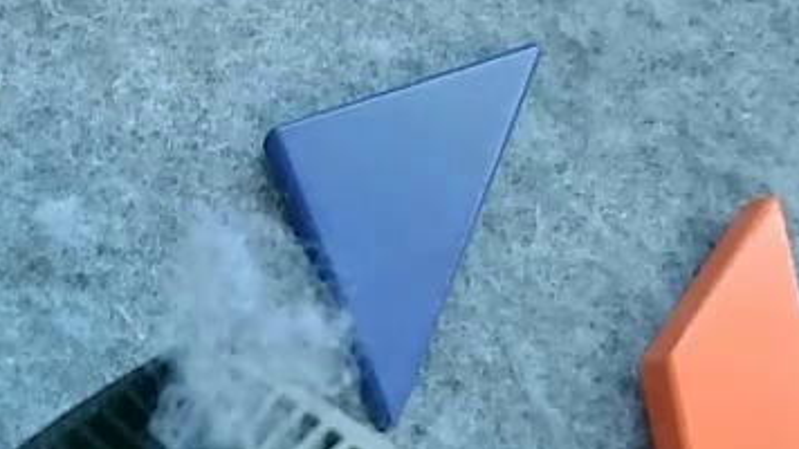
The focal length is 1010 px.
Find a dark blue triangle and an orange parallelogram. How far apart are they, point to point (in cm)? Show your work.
Dark blue triangle: pixel (409, 191), depth: about 14.6 cm
Orange parallelogram: pixel (748, 443), depth: about 14.4 cm
Gap across the image: about 6.0 cm
Depth gap = 14.6 - 14.4 = 0.2 cm
Total distance = sqrt(gap across the image^2 + depth gap^2) = sqrt(6.0^2 + 0.2^2) = 6.0 cm
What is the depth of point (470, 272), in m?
0.153
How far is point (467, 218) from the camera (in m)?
0.147
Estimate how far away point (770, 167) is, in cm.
16.4
